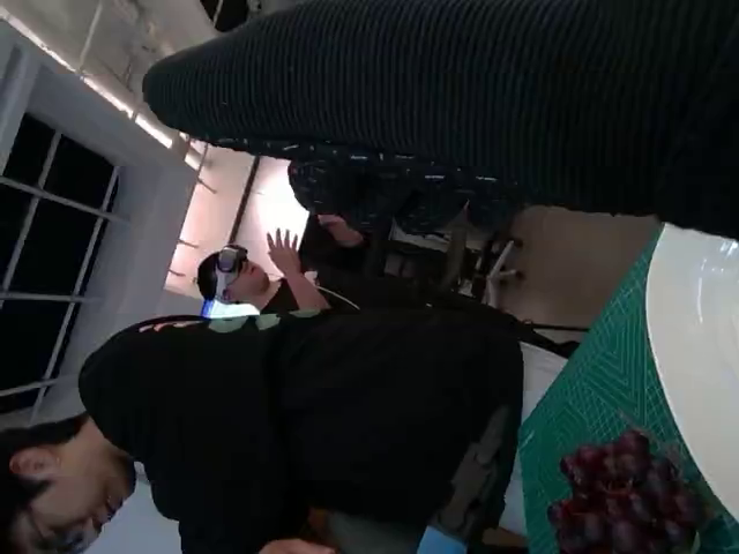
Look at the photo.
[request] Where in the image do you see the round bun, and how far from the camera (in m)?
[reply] This photo doesn't show any round bun.
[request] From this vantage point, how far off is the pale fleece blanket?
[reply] I don't see a pale fleece blanket.
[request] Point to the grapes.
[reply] [624, 498]
